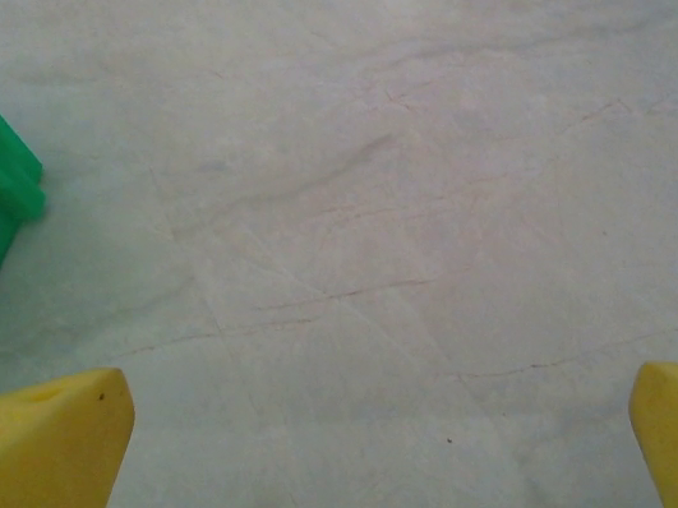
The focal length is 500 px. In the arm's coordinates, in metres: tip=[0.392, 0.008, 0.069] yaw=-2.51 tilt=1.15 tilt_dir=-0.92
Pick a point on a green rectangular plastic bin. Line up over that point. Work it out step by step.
Green rectangular plastic bin: at (8, 198)
Going straight down, the gripper lands at: (389, 463)
Gap right in the picture ≈ -0.138 m
Gap up in the picture ≈ 0.086 m
Picture right, in the arm's axes = (cos(yaw), sin(yaw)) = (cos(-2.51), sin(-2.51)) = (-0.807, -0.590)
Picture up, in the arm's axes = (-sin(yaw), cos(yaw)) = (0.590, -0.807)
Move = gap right × picture right + gap up × picture up = -0.138 × (-0.807, -0.590) + 0.086 × (0.590, -0.807) = (0.162, 0.012) m
Goal = tip + move = (0.392, 0.008) + (0.162, 0.012) = (0.554, 0.020) m
Distance to move = √(0.162² + 0.012²) = 0.162 m
Lined up before moving (within 0.02 m)? 0.162 ≥ 0.02, so no
